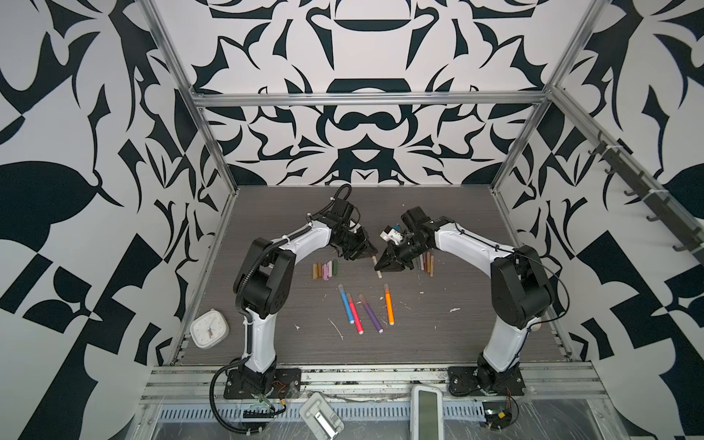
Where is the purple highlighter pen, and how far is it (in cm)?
(378, 328), 84.5 cm
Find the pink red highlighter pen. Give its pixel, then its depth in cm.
(356, 318), 86.0 cm
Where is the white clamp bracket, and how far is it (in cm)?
(319, 418), 68.4 cm
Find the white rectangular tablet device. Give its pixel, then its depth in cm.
(426, 402), 68.7 cm
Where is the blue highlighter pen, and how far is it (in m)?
(345, 299), 0.896 m
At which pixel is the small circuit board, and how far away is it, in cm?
(497, 415), 71.1 cm
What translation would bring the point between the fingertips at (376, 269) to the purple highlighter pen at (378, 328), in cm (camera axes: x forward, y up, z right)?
-1.4, -17.6, 0.7
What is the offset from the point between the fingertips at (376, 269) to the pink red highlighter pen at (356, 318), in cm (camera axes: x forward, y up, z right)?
0.1, -15.1, -6.1
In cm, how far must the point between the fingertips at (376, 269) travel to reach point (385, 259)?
4.5
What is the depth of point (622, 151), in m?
0.687
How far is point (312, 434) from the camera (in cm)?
67.7
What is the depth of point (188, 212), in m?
0.952
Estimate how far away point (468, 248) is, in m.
0.588
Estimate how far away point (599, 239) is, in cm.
75.6
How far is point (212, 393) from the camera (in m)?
0.691
